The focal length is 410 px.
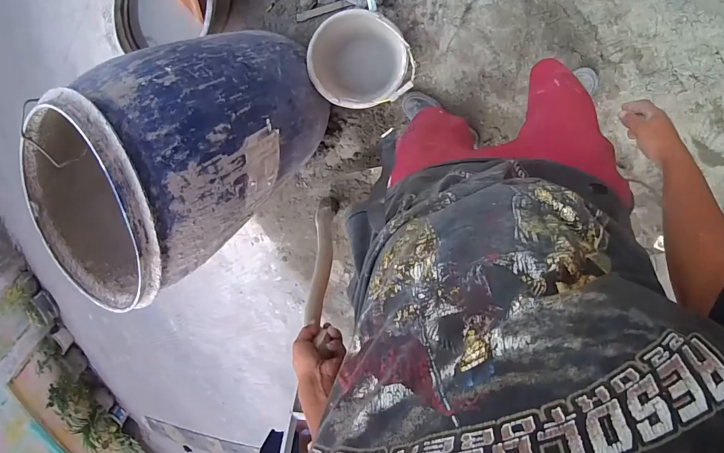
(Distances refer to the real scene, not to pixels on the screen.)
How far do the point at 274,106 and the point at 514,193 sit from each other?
27.42 inches

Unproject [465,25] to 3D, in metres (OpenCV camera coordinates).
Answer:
(0.292, -0.601, 1.086)

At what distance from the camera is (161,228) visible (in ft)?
2.039

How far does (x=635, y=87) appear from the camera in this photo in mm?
981

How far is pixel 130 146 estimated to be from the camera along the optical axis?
0.561m

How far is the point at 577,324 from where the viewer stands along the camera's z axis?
201 mm

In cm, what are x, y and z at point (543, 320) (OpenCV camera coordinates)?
(10.1, 5.6, 21.3)

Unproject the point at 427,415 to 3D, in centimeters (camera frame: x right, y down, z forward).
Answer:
(3.1, 10.3, 20.4)

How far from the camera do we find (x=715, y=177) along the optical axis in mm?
969

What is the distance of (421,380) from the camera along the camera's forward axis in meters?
0.235

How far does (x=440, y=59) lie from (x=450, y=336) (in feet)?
3.621

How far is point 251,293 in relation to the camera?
6.550 feet

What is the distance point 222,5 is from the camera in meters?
1.210

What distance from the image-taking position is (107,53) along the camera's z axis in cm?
147.9
